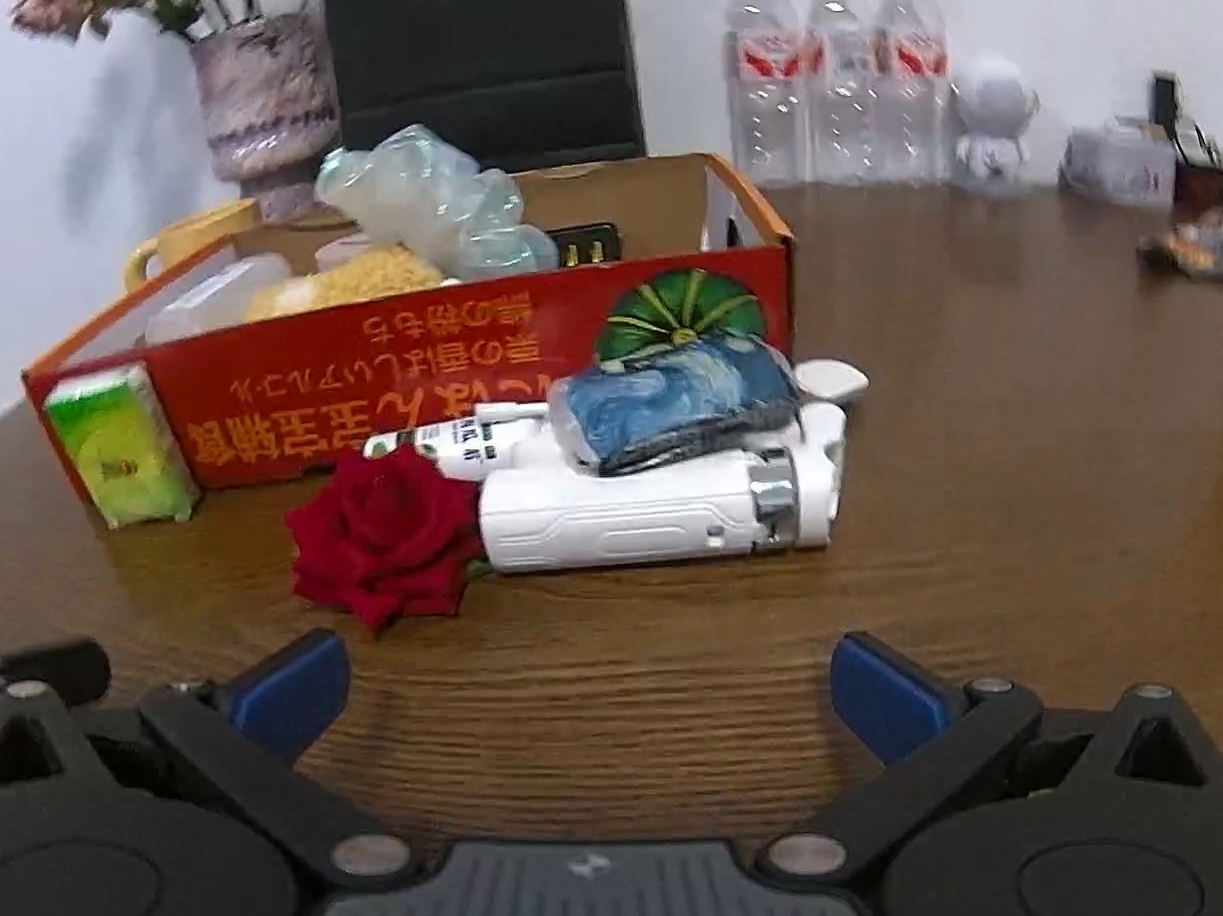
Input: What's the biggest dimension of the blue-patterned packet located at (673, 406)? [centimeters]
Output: 7 centimeters
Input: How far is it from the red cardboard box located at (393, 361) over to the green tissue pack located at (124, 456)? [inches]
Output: 5 inches
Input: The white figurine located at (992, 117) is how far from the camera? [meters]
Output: 0.55 meters
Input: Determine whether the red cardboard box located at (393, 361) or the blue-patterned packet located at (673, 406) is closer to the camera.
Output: The blue-patterned packet
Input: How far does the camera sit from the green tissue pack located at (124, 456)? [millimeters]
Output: 255 millimeters
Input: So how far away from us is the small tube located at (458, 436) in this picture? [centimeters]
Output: 25 centimeters
